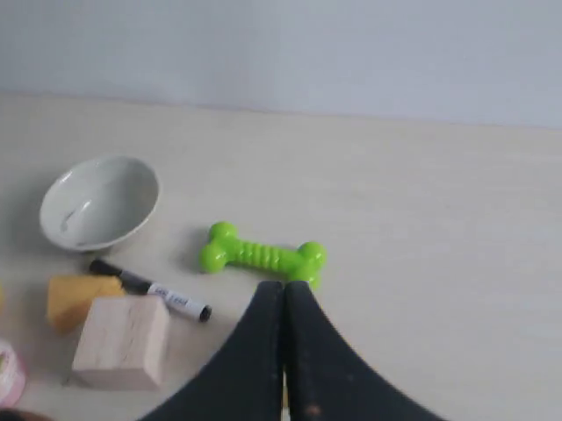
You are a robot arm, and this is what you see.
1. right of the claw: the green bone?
No
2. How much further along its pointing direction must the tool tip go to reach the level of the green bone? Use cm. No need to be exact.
31
